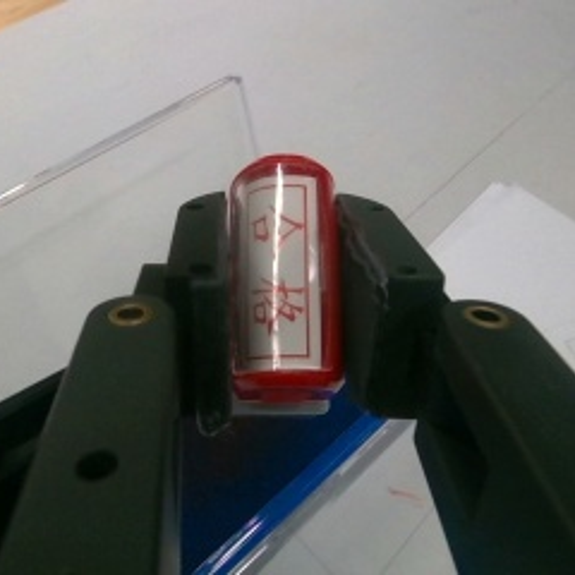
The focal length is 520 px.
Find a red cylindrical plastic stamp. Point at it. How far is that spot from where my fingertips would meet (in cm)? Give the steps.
Where the fingertips would meet: pixel (267, 265), depth: about 10.8 cm
Red cylindrical plastic stamp: pixel (283, 243), depth: about 10.2 cm
Forward = object depth - fingertip depth = 10.2 - 10.8 = -0.6 cm
Right of the fingertips: about 0.3 cm
Down from the fingertips: about -0.4 cm
Total distance = sqrt(forward^2 + right^2 + down^2) = sqrt((-0.6)^2 + 0.3^2 + (-0.4)^2) = 0.8 cm
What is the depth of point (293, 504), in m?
0.181
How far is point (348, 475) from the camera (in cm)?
20.2
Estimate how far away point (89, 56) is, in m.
0.347
